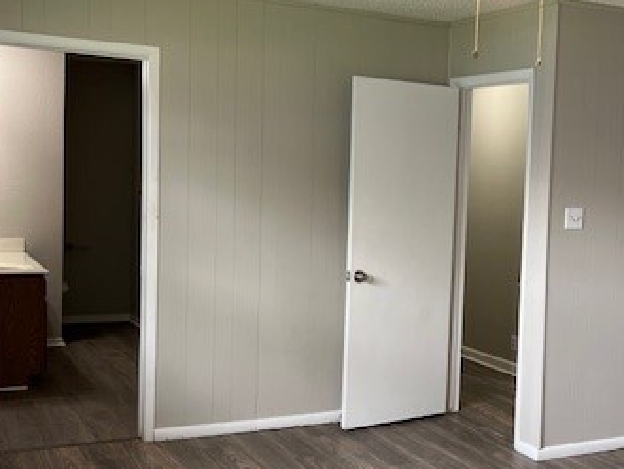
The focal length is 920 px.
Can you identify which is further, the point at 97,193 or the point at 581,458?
the point at 97,193

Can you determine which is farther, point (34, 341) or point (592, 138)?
point (34, 341)

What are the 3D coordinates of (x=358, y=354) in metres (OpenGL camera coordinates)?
(0.26, -0.67, -5.16)

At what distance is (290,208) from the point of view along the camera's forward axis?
16.9ft

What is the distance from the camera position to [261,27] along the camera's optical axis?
5.02 metres

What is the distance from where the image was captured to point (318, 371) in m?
5.31

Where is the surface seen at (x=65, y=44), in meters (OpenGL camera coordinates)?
(-1.17, 0.91, -4.64)

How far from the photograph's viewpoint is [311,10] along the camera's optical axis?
512cm

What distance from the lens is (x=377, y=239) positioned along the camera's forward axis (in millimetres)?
5172

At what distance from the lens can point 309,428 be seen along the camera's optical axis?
5.22 meters

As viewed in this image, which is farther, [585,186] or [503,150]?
[503,150]

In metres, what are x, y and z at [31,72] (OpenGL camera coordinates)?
(-1.99, 1.16, -6.97)

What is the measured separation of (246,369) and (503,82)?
6.95ft

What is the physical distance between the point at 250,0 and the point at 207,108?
62cm

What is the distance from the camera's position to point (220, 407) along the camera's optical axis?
5091 mm

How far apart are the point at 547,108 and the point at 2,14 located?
8.60ft

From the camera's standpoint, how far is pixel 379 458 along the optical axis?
4681 mm

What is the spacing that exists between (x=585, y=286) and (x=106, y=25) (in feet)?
8.99

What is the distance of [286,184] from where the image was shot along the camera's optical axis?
5144mm

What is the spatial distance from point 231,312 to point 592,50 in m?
2.35

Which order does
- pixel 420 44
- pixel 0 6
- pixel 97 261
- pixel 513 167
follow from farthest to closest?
1. pixel 97 261
2. pixel 513 167
3. pixel 420 44
4. pixel 0 6

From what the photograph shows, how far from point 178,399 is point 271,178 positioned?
1280mm

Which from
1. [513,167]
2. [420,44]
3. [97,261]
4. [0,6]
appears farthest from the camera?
[97,261]
